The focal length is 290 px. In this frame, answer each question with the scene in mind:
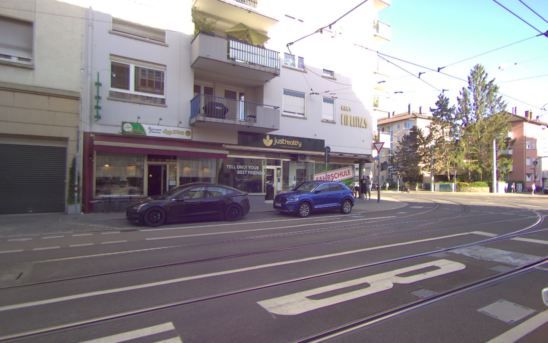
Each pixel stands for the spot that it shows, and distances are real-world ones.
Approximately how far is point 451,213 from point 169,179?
13121 mm

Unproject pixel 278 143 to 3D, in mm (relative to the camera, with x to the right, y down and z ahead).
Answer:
(289, -1562, 16954)

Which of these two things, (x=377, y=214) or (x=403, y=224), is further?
(x=377, y=214)

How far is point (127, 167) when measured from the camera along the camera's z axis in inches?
537

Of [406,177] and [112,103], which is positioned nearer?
[112,103]

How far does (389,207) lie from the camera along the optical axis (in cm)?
1633

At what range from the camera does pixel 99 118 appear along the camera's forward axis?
12401 millimetres

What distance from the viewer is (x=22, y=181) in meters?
11.4

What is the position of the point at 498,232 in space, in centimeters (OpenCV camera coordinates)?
(641, 168, 835)

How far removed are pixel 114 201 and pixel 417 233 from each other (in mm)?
12170

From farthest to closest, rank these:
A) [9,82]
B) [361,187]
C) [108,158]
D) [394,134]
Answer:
[394,134], [361,187], [108,158], [9,82]

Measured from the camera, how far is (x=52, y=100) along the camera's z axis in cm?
1157

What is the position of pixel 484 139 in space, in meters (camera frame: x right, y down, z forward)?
(39.75, -5.87, 55.18)

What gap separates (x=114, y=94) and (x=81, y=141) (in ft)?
7.85

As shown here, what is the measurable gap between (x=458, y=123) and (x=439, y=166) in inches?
318

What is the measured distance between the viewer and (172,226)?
9.62m

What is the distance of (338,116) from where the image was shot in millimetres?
19405

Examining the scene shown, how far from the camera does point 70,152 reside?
1185 cm

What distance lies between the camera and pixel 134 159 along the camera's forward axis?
13.8 metres

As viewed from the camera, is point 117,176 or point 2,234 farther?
point 117,176

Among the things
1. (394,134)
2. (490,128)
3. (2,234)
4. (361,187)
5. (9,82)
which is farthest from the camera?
(394,134)

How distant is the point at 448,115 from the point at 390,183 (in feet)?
53.0

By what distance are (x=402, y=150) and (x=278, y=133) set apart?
4853cm
